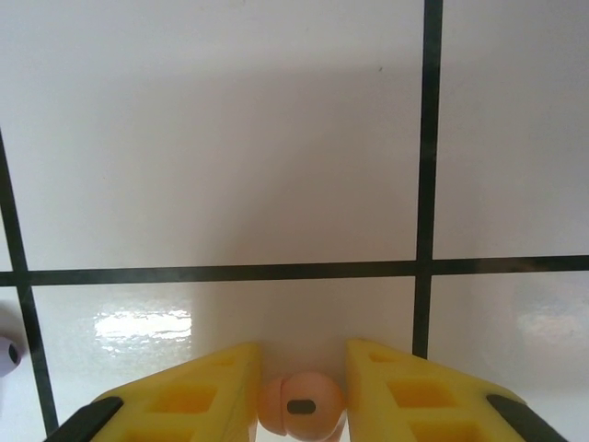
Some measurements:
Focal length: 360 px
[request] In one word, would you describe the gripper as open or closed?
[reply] Closed
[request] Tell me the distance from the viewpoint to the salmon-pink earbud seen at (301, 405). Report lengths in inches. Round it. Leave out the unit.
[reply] 4
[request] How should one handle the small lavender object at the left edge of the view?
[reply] It should be grasped gently, as it is small and rounded and could slip or roll away.
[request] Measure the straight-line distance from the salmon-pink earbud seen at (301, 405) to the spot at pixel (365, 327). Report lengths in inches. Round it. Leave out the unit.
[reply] 1
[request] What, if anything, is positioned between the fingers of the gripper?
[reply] A small, rounded salmon-pink object
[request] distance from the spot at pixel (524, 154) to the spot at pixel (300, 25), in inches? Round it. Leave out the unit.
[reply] 2
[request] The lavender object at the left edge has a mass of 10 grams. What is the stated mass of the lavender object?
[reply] 10 grams
